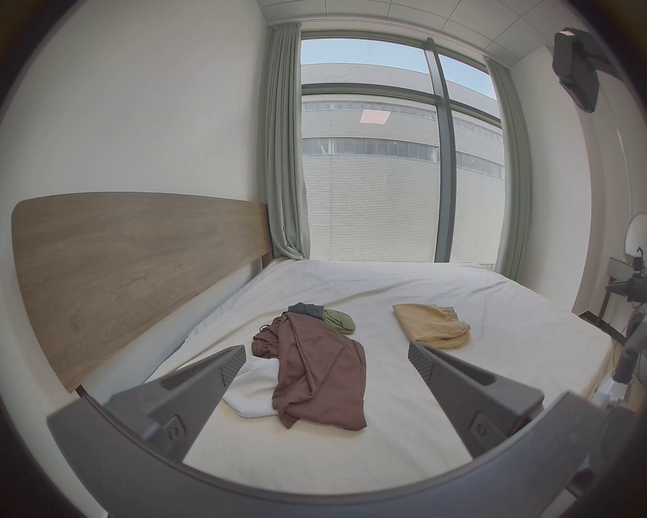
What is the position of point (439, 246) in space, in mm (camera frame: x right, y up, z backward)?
(1149, 132, -1538)

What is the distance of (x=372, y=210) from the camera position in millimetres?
1526

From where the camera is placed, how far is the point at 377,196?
58.84 inches

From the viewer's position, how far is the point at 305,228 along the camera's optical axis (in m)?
1.462

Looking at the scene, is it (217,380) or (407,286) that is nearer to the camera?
(217,380)

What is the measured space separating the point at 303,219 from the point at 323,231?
235 mm

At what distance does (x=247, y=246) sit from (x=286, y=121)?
41.49 inches

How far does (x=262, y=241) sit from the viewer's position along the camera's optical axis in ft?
4.222

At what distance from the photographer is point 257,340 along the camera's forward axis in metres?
0.478

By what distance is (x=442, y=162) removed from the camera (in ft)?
4.455

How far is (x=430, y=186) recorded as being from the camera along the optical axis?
1.454 meters

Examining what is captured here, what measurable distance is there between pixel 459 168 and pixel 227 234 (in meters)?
2.001

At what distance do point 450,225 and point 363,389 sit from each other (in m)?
1.627

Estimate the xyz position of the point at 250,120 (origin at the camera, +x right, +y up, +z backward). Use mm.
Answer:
(-565, 1071, -1060)

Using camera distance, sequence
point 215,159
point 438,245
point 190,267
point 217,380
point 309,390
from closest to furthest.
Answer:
1. point 217,380
2. point 309,390
3. point 190,267
4. point 215,159
5. point 438,245

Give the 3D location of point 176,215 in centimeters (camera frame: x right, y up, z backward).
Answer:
(-51.9, 15.5, -49.3)

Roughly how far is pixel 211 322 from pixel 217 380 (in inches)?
26.76

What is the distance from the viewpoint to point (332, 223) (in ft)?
5.100

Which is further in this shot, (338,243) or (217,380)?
(338,243)

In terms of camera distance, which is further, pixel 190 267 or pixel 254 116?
pixel 254 116

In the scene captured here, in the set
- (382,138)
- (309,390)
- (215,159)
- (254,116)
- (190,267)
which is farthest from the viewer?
(382,138)

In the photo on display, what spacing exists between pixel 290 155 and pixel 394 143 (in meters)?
0.964

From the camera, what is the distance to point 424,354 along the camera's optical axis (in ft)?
0.246
